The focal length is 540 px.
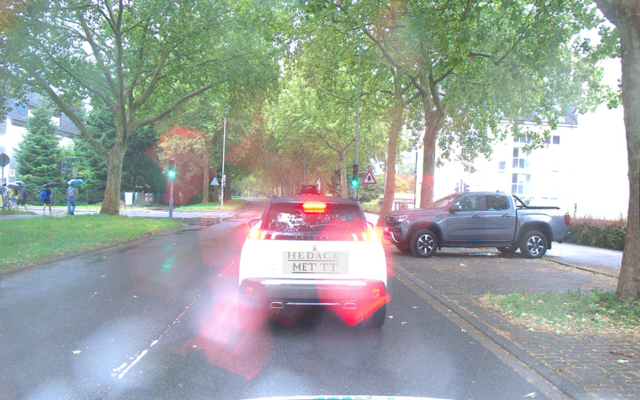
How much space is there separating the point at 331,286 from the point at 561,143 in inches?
2194

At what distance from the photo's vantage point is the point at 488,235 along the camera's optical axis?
15242mm

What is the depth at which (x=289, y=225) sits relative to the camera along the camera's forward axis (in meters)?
5.99

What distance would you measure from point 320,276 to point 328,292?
19 cm

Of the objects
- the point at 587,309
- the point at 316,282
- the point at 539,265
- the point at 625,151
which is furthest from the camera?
the point at 625,151

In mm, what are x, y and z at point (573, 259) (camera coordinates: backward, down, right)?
(-14680, 1623, 6764)

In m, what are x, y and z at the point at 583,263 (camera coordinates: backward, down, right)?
(-13.84, 1.62, 6.64)

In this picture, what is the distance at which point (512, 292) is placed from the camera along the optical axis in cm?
888

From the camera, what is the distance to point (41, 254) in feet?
38.3

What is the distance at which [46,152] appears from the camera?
48.1m

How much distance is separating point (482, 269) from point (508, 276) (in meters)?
1.03

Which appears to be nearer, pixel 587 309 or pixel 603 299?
pixel 587 309

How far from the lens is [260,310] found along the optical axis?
232 inches

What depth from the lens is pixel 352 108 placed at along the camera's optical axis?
34.8 metres

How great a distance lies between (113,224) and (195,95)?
11.0m

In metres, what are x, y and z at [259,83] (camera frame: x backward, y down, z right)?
(-31.14, -6.24, -3.82)

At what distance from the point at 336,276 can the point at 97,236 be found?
42.8 feet

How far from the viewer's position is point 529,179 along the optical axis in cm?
5586

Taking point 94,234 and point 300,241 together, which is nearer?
point 300,241

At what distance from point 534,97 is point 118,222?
56.6 ft

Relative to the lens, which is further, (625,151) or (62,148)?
(62,148)

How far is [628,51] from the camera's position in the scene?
7.38 metres

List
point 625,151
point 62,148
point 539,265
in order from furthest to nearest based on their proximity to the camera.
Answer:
point 62,148, point 625,151, point 539,265
